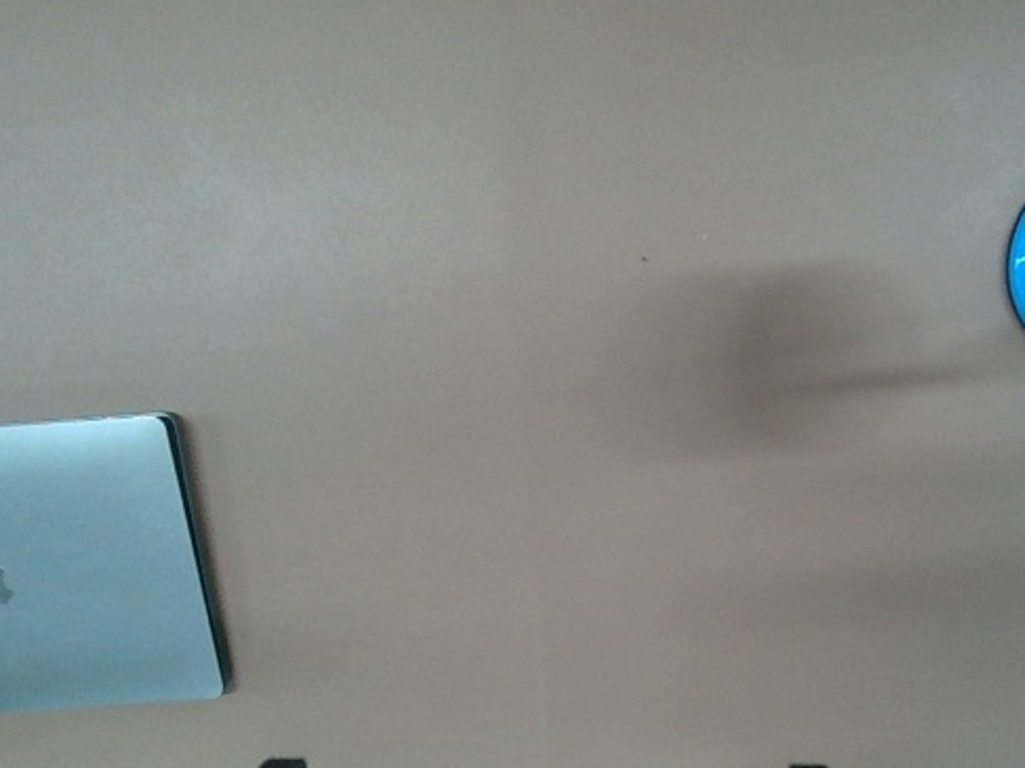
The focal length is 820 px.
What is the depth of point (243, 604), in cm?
59.0
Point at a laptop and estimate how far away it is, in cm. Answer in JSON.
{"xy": [68, 577], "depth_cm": 57.6}
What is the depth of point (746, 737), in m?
0.614
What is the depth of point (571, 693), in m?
0.606
